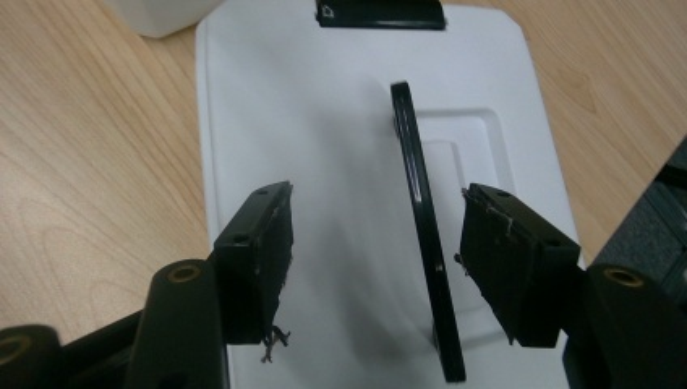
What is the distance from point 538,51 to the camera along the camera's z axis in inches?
9.33

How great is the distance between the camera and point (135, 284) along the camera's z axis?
5.86 inches

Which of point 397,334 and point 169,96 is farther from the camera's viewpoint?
point 169,96

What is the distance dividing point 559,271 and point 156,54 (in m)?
0.187

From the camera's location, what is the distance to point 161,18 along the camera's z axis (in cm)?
15.6

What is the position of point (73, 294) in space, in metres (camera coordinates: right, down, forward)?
(-0.110, 0.041, 0.143)

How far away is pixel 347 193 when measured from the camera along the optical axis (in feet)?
0.515

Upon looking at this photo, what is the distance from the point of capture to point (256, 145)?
0.153 metres

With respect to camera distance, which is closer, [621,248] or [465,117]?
[465,117]

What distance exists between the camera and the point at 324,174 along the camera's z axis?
15.7cm

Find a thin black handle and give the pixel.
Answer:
(422, 235)

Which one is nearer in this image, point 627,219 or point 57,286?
point 57,286

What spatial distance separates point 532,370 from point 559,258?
0.120m

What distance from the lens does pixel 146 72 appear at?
168 millimetres

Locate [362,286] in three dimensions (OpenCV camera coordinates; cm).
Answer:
(0.8, 3.9, 15.0)

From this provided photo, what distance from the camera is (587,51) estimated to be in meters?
0.249

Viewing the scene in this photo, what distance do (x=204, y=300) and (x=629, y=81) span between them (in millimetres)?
317

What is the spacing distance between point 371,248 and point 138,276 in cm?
10.1
